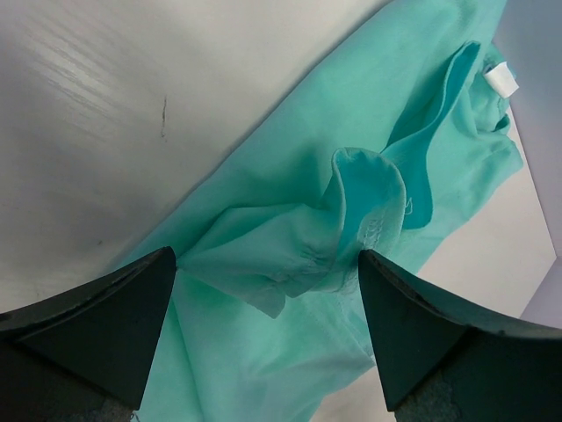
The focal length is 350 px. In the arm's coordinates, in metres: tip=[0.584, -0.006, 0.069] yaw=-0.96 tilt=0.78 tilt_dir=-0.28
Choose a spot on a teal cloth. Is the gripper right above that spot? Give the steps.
Teal cloth: pixel (387, 149)
Going straight down, the gripper lands at: (257, 244)
Offset right in the picture ~ 0.129 m
Offset up in the picture ~ 0.020 m
Picture right, in the arm's axes = (cos(yaw), sin(yaw)) = (cos(-0.96), sin(-0.96)) = (0.574, -0.819)
Picture up, in the arm's axes = (-sin(yaw), cos(yaw)) = (0.819, 0.574)
Move = offset right * picture right + offset up * picture up = 0.129 * (0.574, -0.819) + 0.020 * (0.819, 0.574) = (0.090, -0.094) m
New position = tip + move = (0.584, -0.006) + (0.090, -0.094) = (0.674, -0.100) m
Length of the move = sqrt(0.090**2 + (-0.094)**2) = 0.130 m
Lined up (within 0.02 m)? 0.130 >= 0.02, so no
